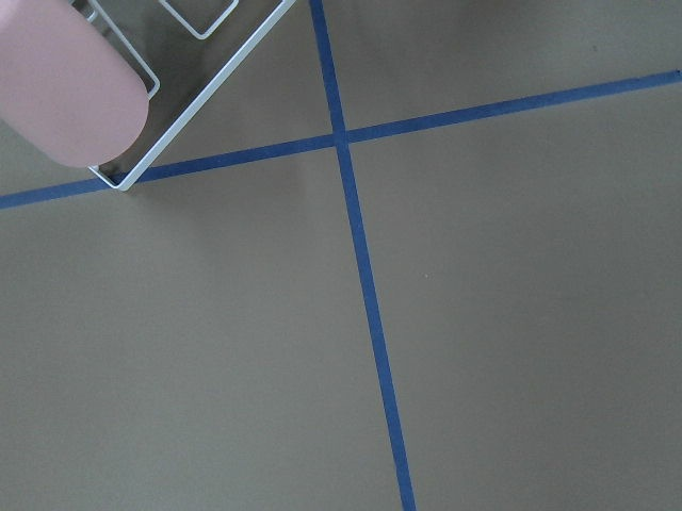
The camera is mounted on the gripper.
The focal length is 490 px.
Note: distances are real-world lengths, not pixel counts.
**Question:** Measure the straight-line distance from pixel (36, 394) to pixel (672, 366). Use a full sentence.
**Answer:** The straight-line distance between pixel (36, 394) and pixel (672, 366) is 0.489 m.

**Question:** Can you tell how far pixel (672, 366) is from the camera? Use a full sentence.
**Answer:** The distance between the lens and pixel (672, 366) is 0.378 m.

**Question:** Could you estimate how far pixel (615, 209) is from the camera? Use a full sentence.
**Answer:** From the viewpoint of this photo, pixel (615, 209) is 0.379 m away.

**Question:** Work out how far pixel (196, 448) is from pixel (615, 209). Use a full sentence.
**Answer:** The segment joining pixel (196, 448) and pixel (615, 209) has a length of 0.370 m.

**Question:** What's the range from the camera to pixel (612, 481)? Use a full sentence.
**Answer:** Looking through the camera, pixel (612, 481) is about 0.378 m away.

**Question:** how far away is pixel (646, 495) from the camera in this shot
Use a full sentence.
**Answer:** The camera depth at pixel (646, 495) is 0.378 m.

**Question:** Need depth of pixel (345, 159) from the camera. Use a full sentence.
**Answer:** The camera depth at pixel (345, 159) is 0.380 m.

